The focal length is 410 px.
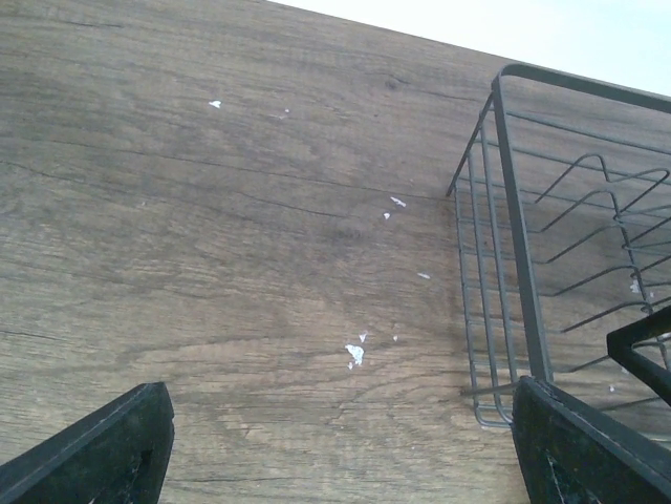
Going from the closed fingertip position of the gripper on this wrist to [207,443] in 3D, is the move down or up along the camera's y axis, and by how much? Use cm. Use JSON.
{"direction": "down", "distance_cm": 8.0}

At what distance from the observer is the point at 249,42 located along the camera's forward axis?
40.8 centimetres

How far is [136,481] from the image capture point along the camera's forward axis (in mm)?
81

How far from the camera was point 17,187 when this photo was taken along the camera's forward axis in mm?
293

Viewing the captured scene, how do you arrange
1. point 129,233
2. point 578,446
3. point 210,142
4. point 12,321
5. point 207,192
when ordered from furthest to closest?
point 210,142 → point 207,192 → point 129,233 → point 12,321 → point 578,446

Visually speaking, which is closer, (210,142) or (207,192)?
(207,192)

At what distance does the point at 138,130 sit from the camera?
1.102ft

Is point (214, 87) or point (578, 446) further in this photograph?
point (214, 87)

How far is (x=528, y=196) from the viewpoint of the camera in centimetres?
39.7

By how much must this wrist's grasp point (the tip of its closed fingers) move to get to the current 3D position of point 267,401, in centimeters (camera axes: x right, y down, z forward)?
(-4.7, 6.0, 17.1)

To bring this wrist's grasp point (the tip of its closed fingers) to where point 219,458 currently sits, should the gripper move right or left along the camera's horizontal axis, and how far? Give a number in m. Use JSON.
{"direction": "left", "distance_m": 0.073}

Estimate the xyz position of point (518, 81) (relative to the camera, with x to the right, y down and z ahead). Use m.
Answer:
(0.208, -0.203, 0.474)

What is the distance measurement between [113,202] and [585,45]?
52.7 cm

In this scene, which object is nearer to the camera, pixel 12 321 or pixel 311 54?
pixel 12 321

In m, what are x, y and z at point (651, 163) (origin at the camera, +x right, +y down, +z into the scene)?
(0.353, -0.104, 0.460)

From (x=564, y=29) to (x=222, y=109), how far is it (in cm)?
39.0

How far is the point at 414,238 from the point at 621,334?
0.160 meters

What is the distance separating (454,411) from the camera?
289 millimetres

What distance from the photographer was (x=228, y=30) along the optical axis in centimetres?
41.0

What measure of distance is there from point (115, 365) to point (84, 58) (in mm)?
276

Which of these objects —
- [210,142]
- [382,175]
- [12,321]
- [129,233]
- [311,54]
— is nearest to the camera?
[12,321]

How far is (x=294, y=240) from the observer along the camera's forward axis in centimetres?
32.1

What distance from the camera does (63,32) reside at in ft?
1.199

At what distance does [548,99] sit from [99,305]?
49.7 centimetres

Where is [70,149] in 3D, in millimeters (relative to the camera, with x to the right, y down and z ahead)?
(-209, -82, 316)

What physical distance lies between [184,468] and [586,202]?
419 mm

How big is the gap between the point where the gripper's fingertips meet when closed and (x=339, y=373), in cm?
19.4
